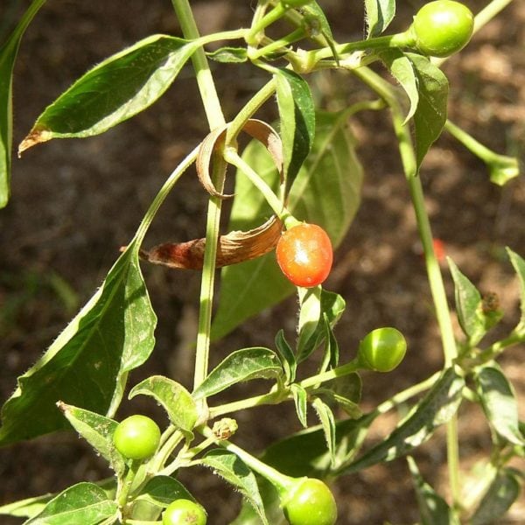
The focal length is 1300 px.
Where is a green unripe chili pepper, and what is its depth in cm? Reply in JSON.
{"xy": [382, 349], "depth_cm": 18.1}
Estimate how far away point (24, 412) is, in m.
0.197
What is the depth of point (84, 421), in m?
0.174
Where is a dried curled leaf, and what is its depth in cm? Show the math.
Location: (226, 248)
Edge pixels: (142, 258), (278, 237)
Span in pixels = sqrt((278 - 142)^2 + (258 - 237)^2) = 138 px
Actual span: about 2.0 cm
Depth = focal length * actual span / span in pixels = 1300 * 2.0 / 138 = 18.8 cm
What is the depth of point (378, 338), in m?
0.182
